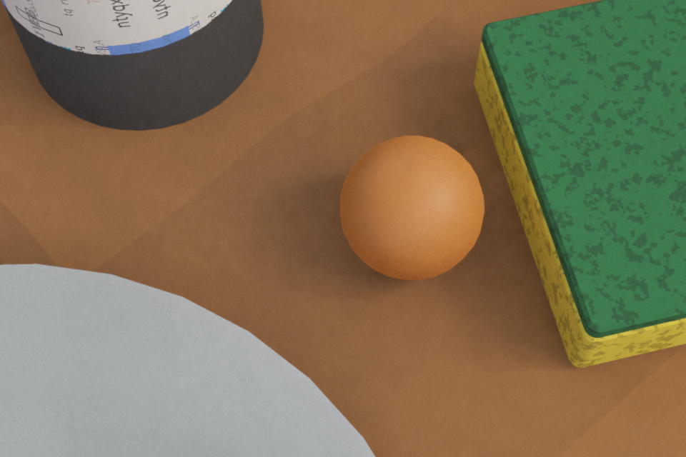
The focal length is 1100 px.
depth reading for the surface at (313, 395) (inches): 11.3
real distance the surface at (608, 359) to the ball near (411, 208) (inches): 2.8
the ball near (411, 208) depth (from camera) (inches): 11.2
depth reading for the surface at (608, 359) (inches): 11.9
